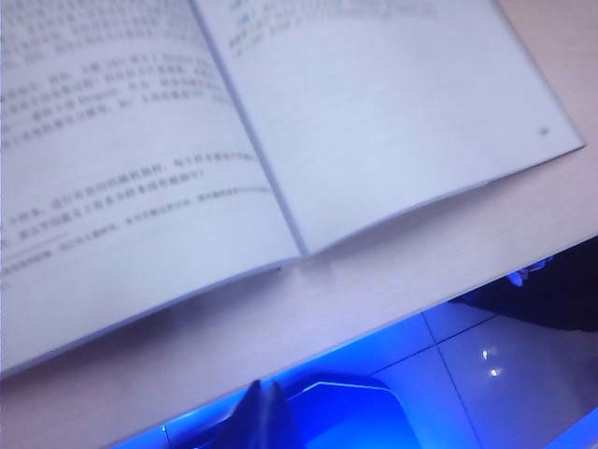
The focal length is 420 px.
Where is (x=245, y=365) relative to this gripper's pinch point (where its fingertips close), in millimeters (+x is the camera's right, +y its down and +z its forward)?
(-14, 16, 68)

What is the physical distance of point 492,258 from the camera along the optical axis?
0.679 ft

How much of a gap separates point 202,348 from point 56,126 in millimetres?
93

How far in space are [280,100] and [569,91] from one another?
191 mm

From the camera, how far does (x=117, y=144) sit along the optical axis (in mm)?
144

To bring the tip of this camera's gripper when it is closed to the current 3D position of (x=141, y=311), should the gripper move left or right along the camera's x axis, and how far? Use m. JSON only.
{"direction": "left", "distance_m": 0.041}

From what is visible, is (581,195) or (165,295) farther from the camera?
(581,195)

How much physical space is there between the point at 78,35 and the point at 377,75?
122mm

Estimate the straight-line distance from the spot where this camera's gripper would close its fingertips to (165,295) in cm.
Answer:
5.3

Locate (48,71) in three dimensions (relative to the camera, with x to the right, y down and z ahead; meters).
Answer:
(-0.090, -0.054, 0.148)

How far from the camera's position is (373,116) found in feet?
0.611

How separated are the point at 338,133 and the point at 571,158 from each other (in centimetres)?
15.0

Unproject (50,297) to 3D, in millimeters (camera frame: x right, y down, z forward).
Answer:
(-77, 22, 129)

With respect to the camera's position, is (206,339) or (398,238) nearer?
(206,339)

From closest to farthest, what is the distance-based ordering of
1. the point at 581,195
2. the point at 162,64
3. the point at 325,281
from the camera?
the point at 162,64, the point at 325,281, the point at 581,195

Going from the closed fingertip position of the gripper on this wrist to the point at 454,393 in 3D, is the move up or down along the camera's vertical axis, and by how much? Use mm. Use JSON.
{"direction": "down", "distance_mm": 304}

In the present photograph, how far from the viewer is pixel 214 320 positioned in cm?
16.6

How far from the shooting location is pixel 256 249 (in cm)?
14.8

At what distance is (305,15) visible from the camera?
0.194 m

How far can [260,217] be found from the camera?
0.513 feet

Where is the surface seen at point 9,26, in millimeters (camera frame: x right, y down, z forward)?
(-109, -73, 154)

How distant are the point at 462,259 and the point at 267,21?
0.141 metres

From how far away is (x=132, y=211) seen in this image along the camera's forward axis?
13.8cm

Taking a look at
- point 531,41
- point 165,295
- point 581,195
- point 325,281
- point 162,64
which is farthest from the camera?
point 531,41

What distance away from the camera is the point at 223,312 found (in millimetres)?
168

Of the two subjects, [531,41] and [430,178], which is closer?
[430,178]

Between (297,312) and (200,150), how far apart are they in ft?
0.247
